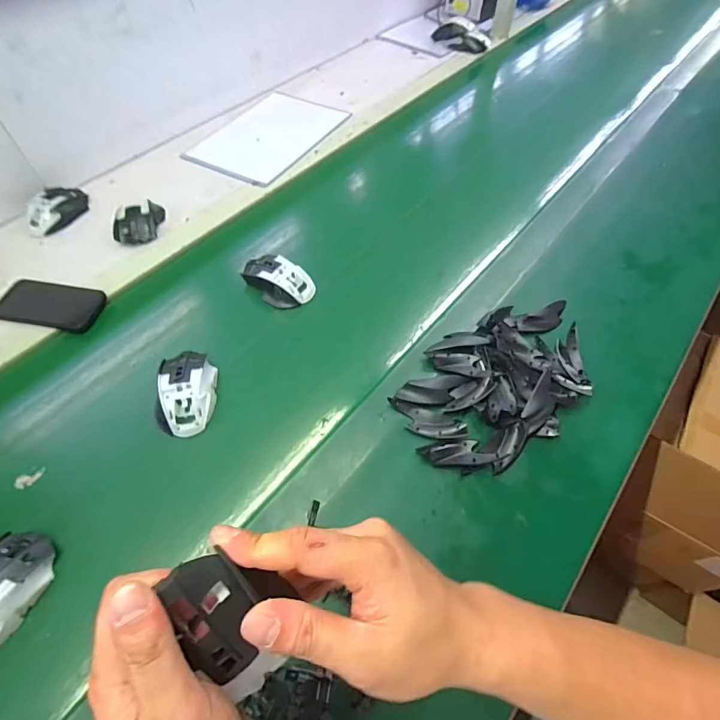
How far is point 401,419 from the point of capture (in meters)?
0.523

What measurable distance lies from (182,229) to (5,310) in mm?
272

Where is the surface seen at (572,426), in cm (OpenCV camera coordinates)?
(26.5, 8.3, 52.7)

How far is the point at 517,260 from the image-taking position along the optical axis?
2.249 feet

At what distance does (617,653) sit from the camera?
0.875ft

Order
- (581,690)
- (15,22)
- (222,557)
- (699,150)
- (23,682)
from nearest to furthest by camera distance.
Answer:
1. (222,557)
2. (581,690)
3. (23,682)
4. (15,22)
5. (699,150)

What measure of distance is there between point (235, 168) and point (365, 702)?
825 millimetres

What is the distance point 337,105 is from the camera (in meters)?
0.913

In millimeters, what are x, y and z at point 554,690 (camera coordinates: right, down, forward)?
(116, 196, 251)

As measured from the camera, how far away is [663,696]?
262 mm

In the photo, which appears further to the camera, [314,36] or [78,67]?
[314,36]

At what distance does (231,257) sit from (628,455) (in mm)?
652

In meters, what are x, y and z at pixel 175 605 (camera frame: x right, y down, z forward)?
(-0.094, 0.126, 0.216)

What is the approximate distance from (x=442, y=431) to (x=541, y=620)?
0.252 m

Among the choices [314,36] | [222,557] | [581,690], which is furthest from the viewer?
[314,36]

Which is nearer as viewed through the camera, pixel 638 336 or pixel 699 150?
pixel 638 336

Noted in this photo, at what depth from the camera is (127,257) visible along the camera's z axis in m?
0.657

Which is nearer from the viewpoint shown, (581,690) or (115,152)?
(581,690)

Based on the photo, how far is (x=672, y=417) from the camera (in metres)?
0.882

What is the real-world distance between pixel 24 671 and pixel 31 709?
0.107 feet

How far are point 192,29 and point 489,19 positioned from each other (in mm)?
746

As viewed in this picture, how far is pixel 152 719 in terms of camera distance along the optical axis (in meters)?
0.190

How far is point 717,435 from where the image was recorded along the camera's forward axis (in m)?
0.822
